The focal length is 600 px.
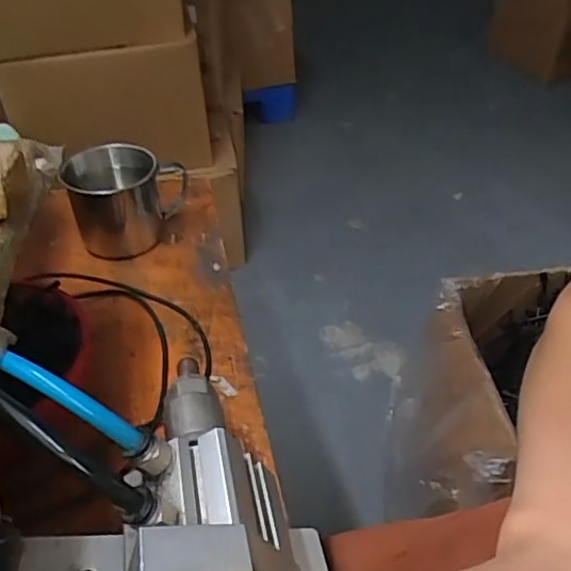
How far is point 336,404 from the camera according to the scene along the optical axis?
1299mm

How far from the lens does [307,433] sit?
1.242 m

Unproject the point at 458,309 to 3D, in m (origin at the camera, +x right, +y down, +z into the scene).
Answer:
(0.242, 0.033, 0.836)

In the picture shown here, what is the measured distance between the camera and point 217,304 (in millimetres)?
450

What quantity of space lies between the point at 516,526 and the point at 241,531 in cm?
11.7

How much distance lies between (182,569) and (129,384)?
0.209 m

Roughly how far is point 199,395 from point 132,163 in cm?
28.4

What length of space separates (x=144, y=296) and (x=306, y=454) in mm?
835

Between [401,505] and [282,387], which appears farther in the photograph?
[282,387]

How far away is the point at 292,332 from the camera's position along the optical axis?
5.096 feet

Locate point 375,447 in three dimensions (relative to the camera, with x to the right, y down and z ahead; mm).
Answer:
(182, 329, 1213)

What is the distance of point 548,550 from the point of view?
230 mm

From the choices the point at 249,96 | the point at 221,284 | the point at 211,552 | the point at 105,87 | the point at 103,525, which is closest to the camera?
the point at 211,552

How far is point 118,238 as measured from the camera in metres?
0.507

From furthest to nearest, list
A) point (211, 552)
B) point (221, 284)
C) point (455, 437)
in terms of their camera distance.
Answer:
point (455, 437) > point (221, 284) > point (211, 552)

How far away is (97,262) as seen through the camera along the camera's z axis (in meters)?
0.487

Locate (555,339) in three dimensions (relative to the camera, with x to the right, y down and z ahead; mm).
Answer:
(163, 33, 362)

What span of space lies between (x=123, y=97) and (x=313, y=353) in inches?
28.90

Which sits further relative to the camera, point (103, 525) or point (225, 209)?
point (225, 209)

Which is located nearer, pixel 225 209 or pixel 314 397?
pixel 314 397

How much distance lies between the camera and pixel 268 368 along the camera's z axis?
4.593 feet

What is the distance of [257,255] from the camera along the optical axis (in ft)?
5.775

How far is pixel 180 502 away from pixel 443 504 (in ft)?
2.017
